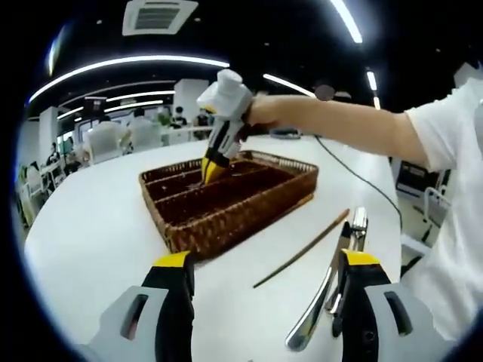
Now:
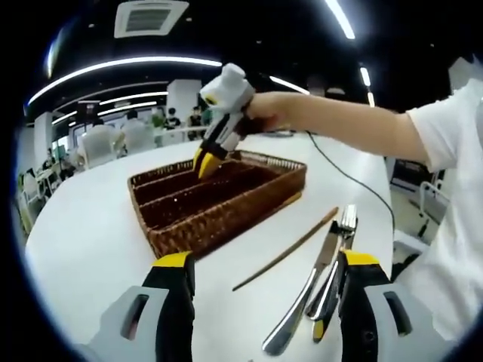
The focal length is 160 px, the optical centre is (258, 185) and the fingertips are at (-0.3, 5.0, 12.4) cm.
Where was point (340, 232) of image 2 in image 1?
[352, 233]
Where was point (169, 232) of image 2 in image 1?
[190, 228]
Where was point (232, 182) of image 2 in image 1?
[248, 182]
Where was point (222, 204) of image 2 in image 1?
[242, 202]
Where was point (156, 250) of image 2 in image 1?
[173, 247]
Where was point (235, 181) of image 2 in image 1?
[250, 180]
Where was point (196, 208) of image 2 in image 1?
[214, 205]
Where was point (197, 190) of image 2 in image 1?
[213, 188]
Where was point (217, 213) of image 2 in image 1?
[238, 211]
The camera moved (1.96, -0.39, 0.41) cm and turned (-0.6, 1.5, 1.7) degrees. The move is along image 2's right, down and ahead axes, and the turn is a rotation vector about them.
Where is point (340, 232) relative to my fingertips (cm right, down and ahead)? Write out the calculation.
Same point in image 1: (352, 233)
Lens distortion: too large to triangulate
Estimated depth ≈ 21.0 cm
Right of the camera ≈ 12.2 cm
Down from the camera ≈ 7.0 cm
From the fingertips = (right, down, depth) - fingertips = (12.2, 7.0, 21.0) - (-0.3, 5.0, 12.4) = (12.5, 2.0, 8.6) cm
Between the fingers? no
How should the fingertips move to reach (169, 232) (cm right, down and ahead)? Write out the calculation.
Same point in image 1: (190, 228)
Lens distortion: too large to triangulate
Estimated depth ≈ 13.9 cm
Right of the camera ≈ -9.1 cm
Down from the camera ≈ 4.7 cm
From the fingertips = (right, down, depth) - fingertips = (-9.1, 4.7, 13.9) - (-0.3, 5.0, 12.4) = (-8.8, -0.3, 1.5) cm
Between the fingers? no
